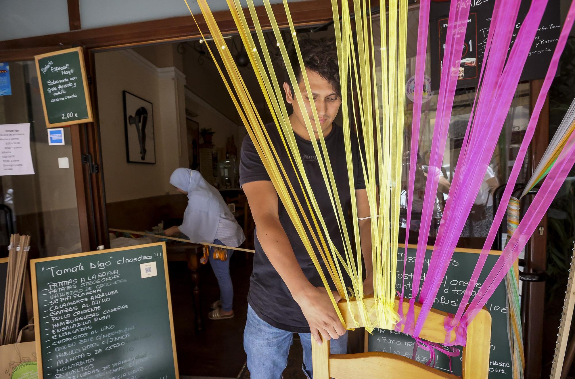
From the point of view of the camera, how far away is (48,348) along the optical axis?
145 centimetres

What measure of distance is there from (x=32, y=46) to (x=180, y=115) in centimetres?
279

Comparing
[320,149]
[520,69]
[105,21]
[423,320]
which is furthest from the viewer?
[105,21]

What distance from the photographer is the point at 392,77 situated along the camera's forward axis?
379 mm

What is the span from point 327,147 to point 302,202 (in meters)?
0.21

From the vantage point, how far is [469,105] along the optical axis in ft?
4.78

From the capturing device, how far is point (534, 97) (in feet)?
4.02

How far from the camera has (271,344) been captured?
1.05 m

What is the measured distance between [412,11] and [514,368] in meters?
1.59

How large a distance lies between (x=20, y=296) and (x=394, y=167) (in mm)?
2188

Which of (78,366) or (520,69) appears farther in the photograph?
(78,366)

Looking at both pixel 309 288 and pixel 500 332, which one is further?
pixel 500 332

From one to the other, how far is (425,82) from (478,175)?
1.26 meters

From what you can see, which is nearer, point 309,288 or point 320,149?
point 309,288

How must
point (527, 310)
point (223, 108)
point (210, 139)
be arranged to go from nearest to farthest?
point (527, 310)
point (210, 139)
point (223, 108)

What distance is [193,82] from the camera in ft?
17.0

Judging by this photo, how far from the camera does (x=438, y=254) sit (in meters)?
0.45

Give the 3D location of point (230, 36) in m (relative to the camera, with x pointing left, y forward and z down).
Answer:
(0.31, 1.54, -0.83)

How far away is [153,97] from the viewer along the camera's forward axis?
4.21m

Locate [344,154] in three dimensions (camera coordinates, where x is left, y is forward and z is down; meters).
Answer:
(-0.21, 1.05, -0.13)

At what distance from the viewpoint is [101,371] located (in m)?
1.54

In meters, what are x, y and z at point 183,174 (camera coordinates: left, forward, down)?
(0.97, 2.66, -0.14)

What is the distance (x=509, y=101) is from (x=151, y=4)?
1928 mm
